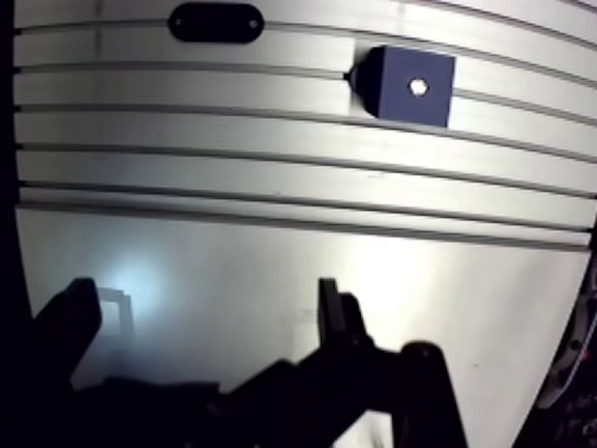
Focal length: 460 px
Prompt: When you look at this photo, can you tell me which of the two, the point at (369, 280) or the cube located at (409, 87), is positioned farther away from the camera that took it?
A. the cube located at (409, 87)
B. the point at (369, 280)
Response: B.

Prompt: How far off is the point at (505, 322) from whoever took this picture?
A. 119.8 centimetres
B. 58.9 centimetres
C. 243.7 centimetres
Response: B.

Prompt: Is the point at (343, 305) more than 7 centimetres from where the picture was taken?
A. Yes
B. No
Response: A.

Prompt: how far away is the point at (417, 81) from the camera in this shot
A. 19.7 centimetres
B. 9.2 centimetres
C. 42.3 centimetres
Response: C.

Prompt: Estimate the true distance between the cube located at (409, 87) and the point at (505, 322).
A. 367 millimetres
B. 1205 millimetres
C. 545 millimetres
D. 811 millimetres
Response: A.

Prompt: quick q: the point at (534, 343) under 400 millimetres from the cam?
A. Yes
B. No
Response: B.

